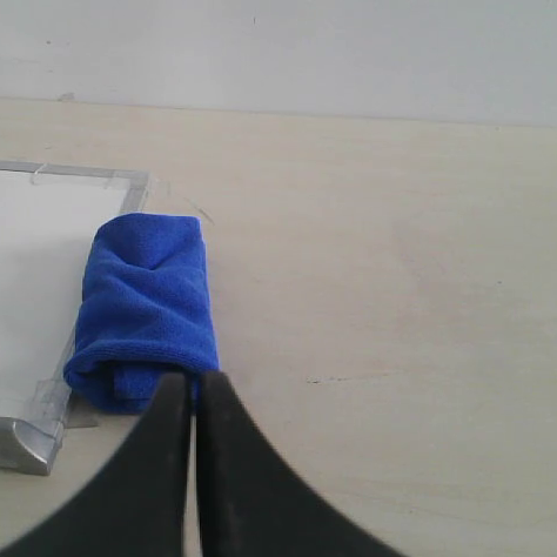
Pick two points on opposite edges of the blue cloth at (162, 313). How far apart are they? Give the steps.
Real size ≈ 7.3 cm
Edge pixels: (79, 313), (209, 313)
Size in the image = 209 − 79 = 130 px
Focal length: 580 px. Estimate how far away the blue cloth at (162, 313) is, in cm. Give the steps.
Depth = focal length × real size ÷ size in the image = 580 × 7.3 ÷ 130 = 32.6 cm
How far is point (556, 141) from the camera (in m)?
0.604
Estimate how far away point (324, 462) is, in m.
0.298
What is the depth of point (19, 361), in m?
0.350
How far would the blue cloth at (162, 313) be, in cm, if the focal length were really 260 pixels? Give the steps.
Depth = focal length × real size ÷ size in the image = 260 × 7.3 ÷ 130 = 14.6 cm
